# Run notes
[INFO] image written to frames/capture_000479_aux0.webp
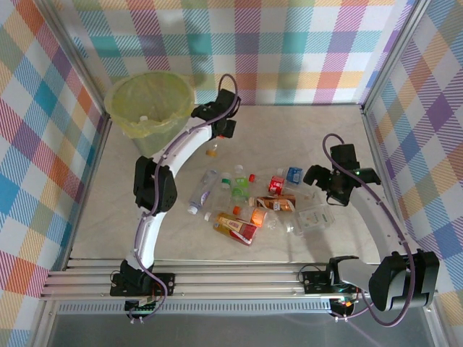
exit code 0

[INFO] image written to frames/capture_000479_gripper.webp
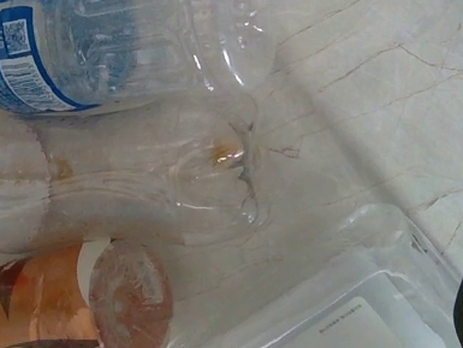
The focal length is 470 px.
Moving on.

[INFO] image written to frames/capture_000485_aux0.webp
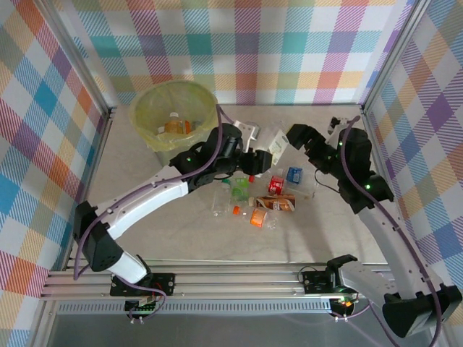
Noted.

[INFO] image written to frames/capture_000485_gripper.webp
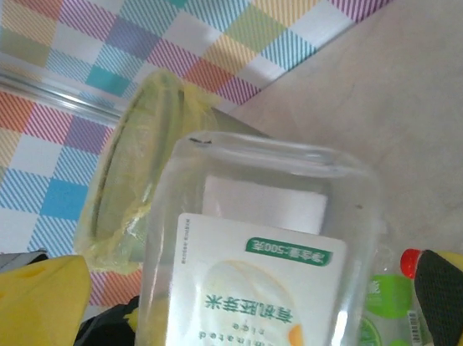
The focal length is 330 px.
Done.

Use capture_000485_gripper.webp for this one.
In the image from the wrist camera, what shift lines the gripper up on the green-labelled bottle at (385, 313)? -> Centering the claw on the green-labelled bottle at (385, 313) means moving it 5.3 inches right and 8.6 inches down.
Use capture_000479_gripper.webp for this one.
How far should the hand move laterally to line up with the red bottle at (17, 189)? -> Taken left-right from the claw, the red bottle at (17, 189) is located 3.3 inches left.
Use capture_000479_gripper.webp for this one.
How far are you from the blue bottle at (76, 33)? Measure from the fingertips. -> The distance separating the blue bottle at (76, 33) from the fingertips is 4.3 inches.
